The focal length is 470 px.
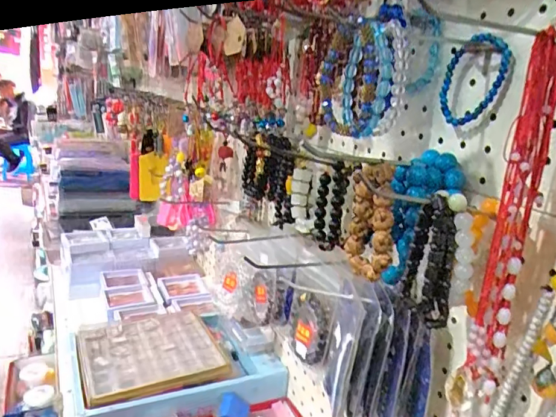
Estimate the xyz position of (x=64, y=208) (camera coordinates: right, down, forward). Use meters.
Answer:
(-0.595, -0.001, 1.302)

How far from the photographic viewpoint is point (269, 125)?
2.014 ft

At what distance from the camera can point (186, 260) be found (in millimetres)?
1006

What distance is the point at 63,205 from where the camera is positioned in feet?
4.256

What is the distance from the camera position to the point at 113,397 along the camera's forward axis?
58.4cm

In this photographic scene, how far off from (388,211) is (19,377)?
102.1cm

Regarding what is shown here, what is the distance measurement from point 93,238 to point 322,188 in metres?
0.753

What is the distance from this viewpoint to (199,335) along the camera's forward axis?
715 mm

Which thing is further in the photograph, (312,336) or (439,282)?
(312,336)

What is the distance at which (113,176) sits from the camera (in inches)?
49.17

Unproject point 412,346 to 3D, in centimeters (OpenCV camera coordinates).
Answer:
(11.5, 11.9, 40.1)

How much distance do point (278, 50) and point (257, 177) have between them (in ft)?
0.533

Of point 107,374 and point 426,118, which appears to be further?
point 107,374

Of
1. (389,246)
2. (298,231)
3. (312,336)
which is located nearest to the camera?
(389,246)

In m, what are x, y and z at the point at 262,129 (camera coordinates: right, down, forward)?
(-0.020, -0.103, 0.611)

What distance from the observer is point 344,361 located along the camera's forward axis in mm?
416

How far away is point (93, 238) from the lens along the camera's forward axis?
41.45 inches

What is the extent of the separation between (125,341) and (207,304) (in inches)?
7.75

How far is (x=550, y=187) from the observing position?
1.051 feet

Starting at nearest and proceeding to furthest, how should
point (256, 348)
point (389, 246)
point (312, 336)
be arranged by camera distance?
point (389, 246), point (312, 336), point (256, 348)

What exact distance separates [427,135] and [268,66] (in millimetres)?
290

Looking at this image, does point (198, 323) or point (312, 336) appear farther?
point (198, 323)

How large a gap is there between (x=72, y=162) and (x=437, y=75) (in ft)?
4.261
